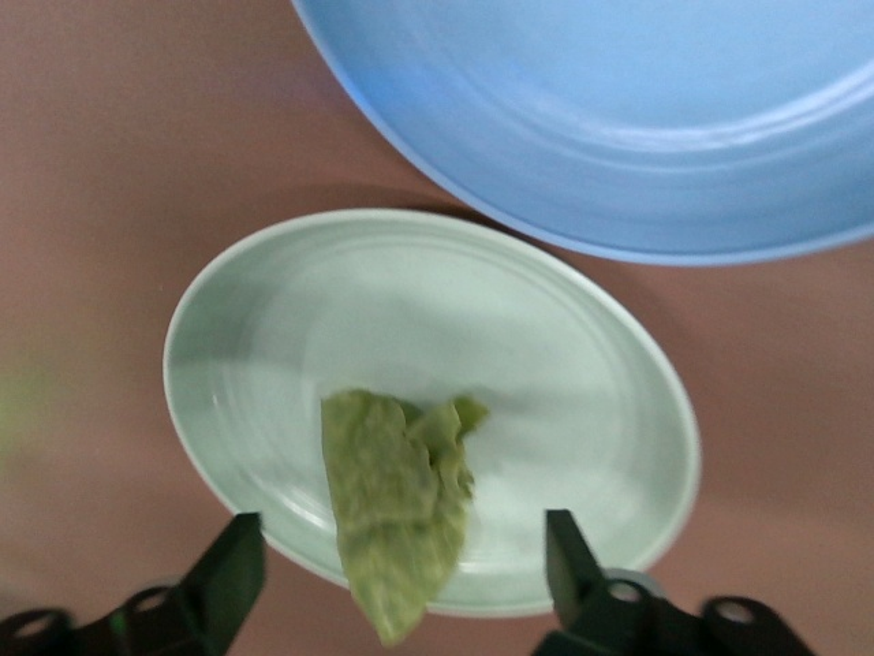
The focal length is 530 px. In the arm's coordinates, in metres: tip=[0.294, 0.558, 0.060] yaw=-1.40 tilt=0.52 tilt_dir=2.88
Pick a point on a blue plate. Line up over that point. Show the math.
Blue plate: pixel (680, 130)
Going straight down, the gripper lands at: (438, 421)
Gap right in the image ≈ 0.062 m
Gap up in the image ≈ 0.109 m
Image right, in the arm's axes = (cos(yaw), sin(yaw)) = (cos(-1.40), sin(-1.40)) = (0.170, -0.985)
Image up, in the arm's axes = (-sin(yaw), cos(yaw)) = (0.985, 0.170)
Move = gap right * image right + gap up * image up = 0.062 * (0.170, -0.985) + 0.109 * (0.985, 0.170) = (0.118, -0.043) m
New position = tip + move = (0.294, 0.558) + (0.118, -0.043) = (0.412, 0.515) m
Distance to move = sqrt(0.118^2 + (-0.043)^2) = 0.126 m
Lined up before moving (within 0.02 m)? 0.126 >= 0.02, so no
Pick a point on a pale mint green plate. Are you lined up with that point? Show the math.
Pale mint green plate: pixel (426, 308)
Going straight down, the gripper lands at: (438, 421)
Gap right in the image ≈ -0.006 m
Gap up in the image ≈ 0.046 m
Image right, in the arm's axes = (cos(yaw), sin(yaw)) = (cos(-1.40), sin(-1.40)) = (0.170, -0.985)
Image up, in the arm's axes = (-sin(yaw), cos(yaw)) = (0.985, 0.170)
Move = gap right * image right + gap up * image up = -0.006 * (0.170, -0.985) + 0.046 * (0.985, 0.170) = (0.044, 0.014) m
New position = tip + move = (0.294, 0.558) + (0.044, 0.014) = (0.338, 0.572) m
Distance to move = sqrt(0.044^2 + 0.014^2) = 0.046 m
Lined up (within 0.02 m)? 0.046 >= 0.02, so no
